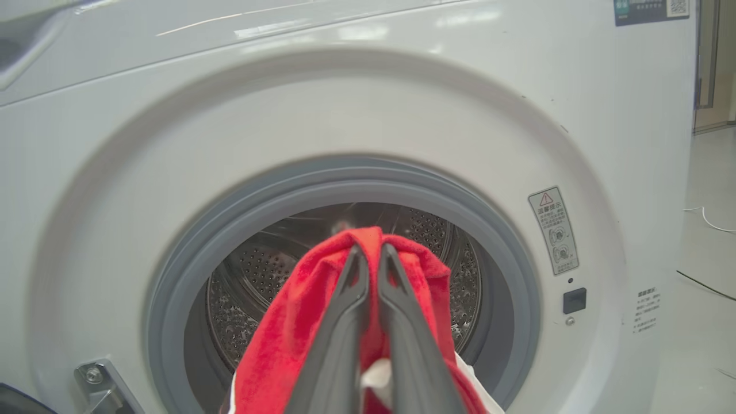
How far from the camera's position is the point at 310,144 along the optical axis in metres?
0.17

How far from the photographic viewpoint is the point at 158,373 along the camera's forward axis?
0.20m

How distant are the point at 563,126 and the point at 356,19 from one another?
5.70 inches

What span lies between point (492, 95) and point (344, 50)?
0.10 metres

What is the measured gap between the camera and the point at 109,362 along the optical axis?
7.44 inches

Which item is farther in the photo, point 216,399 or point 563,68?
point 216,399

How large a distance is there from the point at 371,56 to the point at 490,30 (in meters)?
0.07

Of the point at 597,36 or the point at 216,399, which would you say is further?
the point at 216,399

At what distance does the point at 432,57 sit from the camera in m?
0.16

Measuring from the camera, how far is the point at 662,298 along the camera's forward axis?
0.23m

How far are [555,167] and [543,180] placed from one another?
1.2cm

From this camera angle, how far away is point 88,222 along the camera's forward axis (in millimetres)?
164

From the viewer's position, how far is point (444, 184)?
0.19 m

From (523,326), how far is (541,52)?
20.6 cm

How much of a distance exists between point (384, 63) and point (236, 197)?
12.3cm

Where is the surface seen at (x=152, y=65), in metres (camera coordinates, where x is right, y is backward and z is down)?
(-0.119, -0.149, -0.076)

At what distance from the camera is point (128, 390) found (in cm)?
19.6

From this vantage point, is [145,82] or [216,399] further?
[216,399]

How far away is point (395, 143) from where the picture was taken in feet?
0.59

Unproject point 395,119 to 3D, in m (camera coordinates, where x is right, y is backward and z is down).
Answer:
(0.017, -0.175, -0.052)

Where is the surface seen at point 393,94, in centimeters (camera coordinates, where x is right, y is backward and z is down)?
(1.5, -17.1, -6.6)
